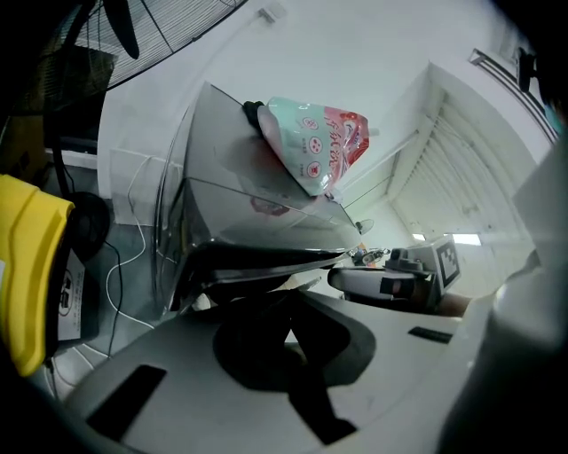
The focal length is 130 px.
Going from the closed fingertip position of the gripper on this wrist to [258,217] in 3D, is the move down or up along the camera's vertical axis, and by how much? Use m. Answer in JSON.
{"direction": "up", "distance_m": 0.059}

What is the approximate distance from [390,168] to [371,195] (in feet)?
3.691

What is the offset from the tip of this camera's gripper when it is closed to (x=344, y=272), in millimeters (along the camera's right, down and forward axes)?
(61, 2, 35)

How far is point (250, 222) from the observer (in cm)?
7.0

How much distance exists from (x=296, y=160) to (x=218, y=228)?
0.477 ft

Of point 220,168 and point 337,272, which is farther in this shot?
point 337,272

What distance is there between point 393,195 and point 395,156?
2.617 meters

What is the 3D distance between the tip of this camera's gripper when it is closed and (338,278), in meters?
0.065

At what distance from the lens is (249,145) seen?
0.473 feet

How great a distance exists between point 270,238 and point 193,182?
6.0cm

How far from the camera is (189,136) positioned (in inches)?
3.22

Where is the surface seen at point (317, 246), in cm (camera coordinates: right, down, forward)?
(3.0, 2.0, 12.5)

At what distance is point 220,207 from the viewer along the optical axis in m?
0.066

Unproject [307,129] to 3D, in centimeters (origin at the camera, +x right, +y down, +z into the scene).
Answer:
(2.7, -12.5, 15.1)

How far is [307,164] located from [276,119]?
0.230ft

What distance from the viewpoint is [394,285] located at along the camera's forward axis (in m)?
0.117

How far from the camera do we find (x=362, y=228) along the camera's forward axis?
10.162ft

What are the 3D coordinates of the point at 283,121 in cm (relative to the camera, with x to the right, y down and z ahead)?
(-0.4, -12.7, 13.9)

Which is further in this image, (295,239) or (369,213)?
(369,213)

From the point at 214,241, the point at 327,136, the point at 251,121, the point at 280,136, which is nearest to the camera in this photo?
the point at 214,241

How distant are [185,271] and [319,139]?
0.662 feet

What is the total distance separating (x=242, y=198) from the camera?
93mm

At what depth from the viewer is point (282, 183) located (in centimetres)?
14.9

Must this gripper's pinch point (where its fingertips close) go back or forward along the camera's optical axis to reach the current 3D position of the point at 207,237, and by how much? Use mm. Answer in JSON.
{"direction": "back", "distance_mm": 51}

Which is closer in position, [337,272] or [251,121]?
[337,272]

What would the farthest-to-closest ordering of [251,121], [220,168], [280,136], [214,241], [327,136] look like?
[251,121] → [327,136] → [280,136] → [220,168] → [214,241]

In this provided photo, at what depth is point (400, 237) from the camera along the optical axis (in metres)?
3.870
